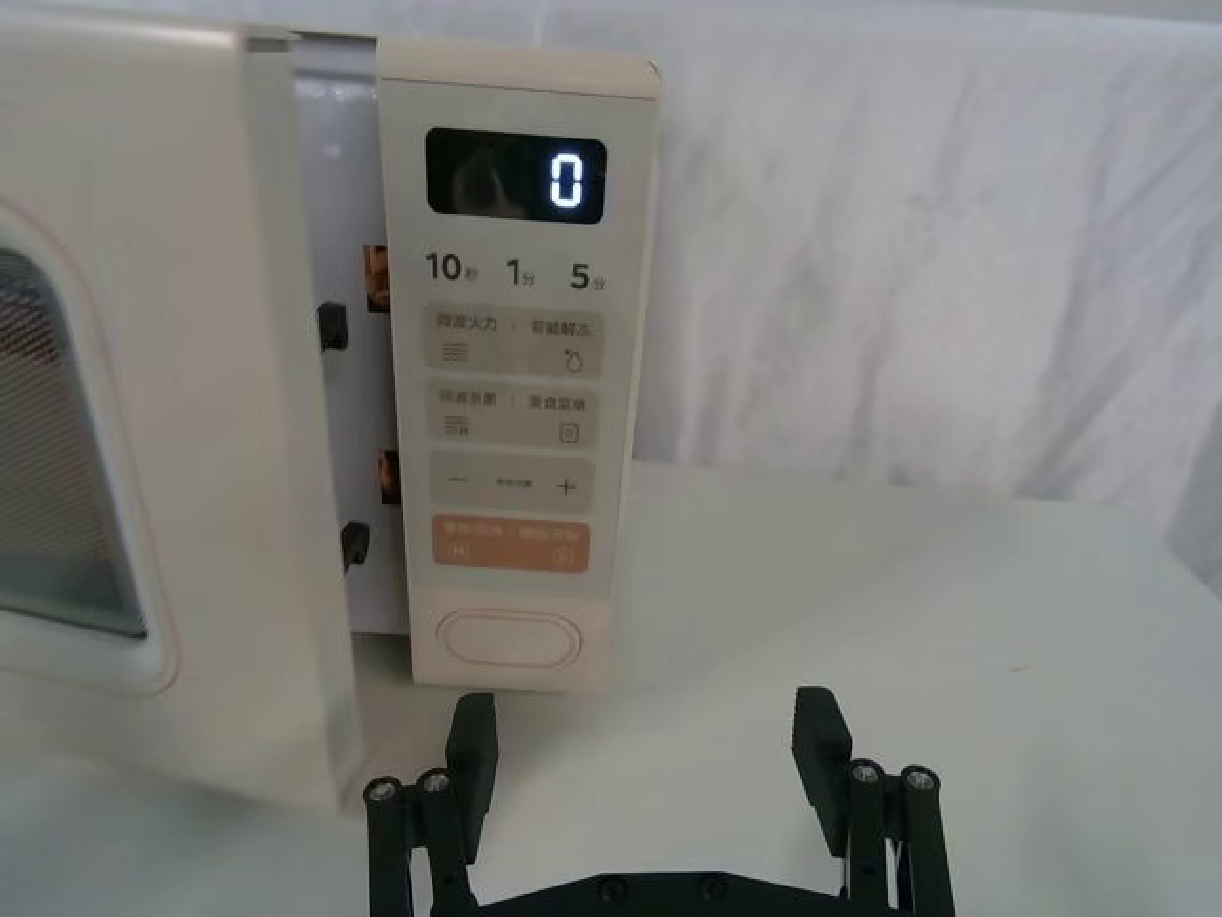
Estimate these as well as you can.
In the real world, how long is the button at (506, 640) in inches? 2.6
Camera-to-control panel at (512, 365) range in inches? 10.9
